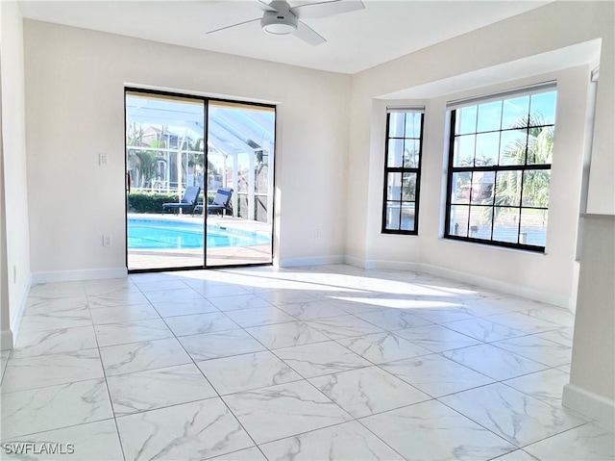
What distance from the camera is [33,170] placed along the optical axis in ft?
14.4

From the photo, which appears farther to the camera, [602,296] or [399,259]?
[399,259]

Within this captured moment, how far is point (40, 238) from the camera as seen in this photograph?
4480mm

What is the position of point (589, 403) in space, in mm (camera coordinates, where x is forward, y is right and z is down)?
(2068, 1360, 834)

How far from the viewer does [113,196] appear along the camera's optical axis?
4.77 meters

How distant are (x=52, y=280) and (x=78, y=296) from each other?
80cm

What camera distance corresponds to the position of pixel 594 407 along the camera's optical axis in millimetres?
2045

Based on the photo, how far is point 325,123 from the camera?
19.5 ft

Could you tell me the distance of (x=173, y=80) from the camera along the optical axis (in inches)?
195

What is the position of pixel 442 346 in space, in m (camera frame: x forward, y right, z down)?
(2.99, 0.94, 0.81)

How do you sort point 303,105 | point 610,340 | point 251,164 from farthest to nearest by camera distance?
point 251,164 > point 303,105 > point 610,340

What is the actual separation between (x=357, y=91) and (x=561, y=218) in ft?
10.1

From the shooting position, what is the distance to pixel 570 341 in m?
3.17

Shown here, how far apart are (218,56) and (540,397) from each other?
474 centimetres

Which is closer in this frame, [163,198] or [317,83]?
[317,83]

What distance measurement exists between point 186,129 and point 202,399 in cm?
513

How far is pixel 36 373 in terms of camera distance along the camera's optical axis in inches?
93.4

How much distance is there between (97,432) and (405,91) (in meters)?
4.80

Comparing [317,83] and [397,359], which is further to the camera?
[317,83]

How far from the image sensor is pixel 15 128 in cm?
353

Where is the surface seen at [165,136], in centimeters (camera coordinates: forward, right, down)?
(666, -220, -146)

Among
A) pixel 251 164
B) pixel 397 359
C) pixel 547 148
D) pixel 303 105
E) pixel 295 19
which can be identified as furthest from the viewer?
pixel 251 164

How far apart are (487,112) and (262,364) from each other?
13.2 feet
